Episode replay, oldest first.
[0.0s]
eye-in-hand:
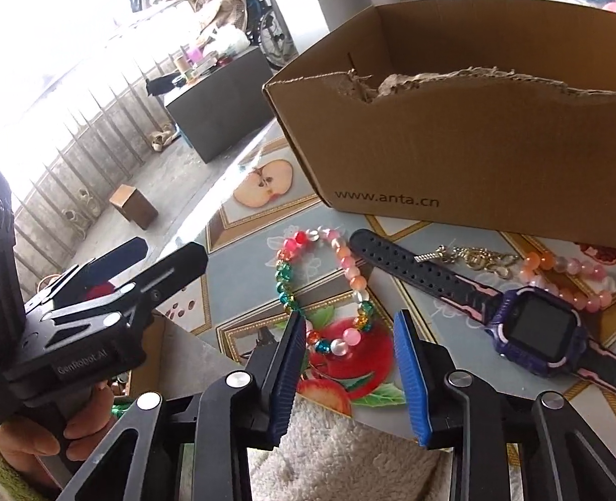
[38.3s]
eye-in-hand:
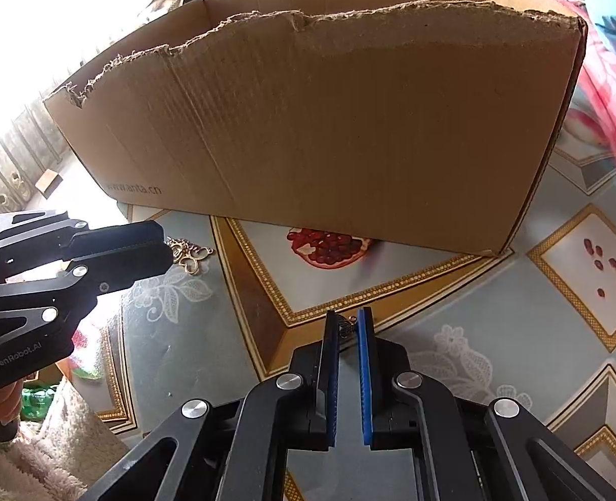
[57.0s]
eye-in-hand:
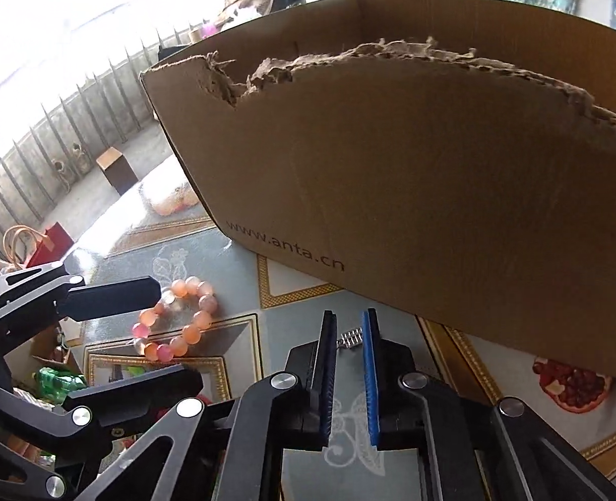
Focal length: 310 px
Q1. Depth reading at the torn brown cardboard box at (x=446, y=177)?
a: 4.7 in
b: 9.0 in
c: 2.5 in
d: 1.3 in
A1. c

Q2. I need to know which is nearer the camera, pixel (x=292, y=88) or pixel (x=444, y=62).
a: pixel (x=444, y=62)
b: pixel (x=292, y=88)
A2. a

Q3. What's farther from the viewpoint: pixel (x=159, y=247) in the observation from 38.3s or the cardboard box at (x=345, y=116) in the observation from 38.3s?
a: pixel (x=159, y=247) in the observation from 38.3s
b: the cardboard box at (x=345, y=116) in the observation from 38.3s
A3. a

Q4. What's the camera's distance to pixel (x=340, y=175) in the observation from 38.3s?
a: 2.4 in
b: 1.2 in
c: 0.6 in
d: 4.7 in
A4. d

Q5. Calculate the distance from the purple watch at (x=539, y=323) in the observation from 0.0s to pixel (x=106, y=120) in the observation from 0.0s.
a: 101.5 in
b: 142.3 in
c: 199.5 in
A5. a

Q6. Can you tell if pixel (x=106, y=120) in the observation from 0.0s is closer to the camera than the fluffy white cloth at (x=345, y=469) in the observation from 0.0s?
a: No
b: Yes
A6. a

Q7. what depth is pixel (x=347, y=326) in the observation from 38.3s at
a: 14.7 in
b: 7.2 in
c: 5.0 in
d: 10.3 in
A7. c

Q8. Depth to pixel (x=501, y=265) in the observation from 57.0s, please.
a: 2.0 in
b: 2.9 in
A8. b

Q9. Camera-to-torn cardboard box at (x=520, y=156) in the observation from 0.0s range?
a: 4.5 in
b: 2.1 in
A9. a

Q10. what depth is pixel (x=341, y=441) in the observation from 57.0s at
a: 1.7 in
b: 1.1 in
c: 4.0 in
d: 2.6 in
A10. c

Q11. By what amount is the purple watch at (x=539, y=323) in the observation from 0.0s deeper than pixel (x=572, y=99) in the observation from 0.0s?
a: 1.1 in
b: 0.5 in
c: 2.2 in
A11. a

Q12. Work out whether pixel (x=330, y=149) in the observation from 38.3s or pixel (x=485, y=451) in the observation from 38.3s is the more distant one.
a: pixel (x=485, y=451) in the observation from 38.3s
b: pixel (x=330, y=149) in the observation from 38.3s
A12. b

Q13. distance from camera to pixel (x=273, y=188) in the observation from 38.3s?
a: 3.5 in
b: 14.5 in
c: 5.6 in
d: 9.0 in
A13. c

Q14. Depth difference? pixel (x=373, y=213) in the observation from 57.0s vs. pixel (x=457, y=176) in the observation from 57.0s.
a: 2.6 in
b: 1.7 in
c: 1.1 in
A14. c

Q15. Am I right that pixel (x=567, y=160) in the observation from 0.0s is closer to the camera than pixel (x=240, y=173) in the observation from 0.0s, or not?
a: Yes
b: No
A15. a

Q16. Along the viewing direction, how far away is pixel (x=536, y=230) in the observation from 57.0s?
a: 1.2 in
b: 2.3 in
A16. b

